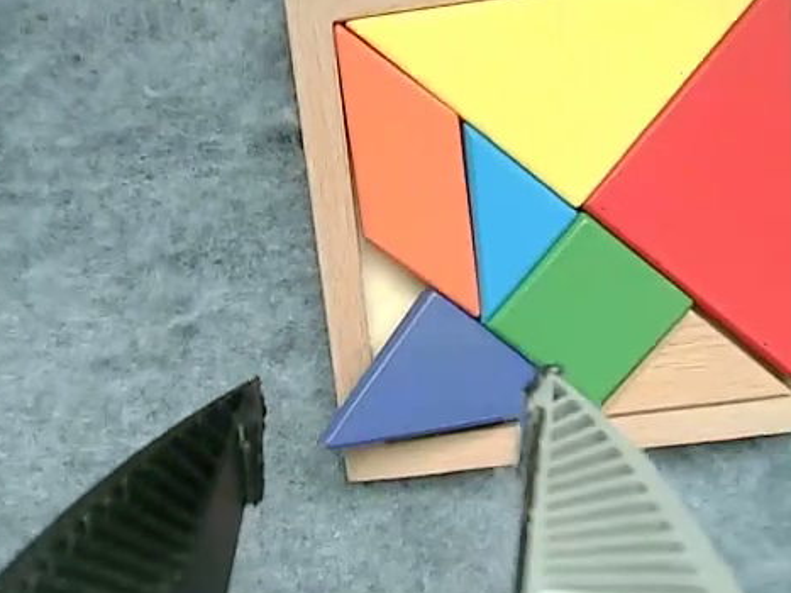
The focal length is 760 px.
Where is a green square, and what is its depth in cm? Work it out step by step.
Pixel: (595, 307)
Endpoints: (535, 266), (643, 358)
Size in pixels = √((643 - 535)² + (358 - 266)²) = 142 px
Actual size ≈ 3.5 cm
Depth = focal length · actual size / size in pixels = 760 · 3.5 / 142 = 18.7 cm
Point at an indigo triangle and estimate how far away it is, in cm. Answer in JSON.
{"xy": [444, 375], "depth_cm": 18.4}
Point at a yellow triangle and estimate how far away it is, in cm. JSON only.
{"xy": [561, 72], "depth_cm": 17.2}
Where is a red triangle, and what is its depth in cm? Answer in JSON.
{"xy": [696, 197], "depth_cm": 17.6}
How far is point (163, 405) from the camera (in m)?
0.20
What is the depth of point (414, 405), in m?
0.18
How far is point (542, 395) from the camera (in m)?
0.12
